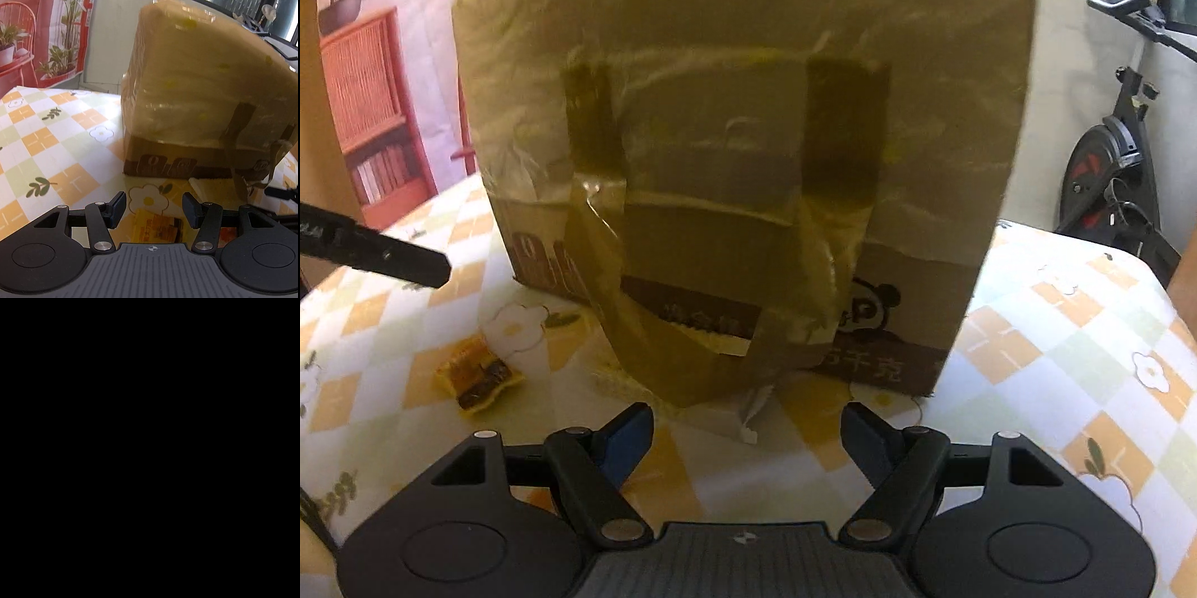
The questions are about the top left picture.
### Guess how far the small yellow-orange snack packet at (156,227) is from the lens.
0.187 m.

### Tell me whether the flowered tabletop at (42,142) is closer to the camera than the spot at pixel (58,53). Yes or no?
Yes.

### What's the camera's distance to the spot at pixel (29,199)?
0.173 m.

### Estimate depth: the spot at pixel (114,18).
1.055 m.

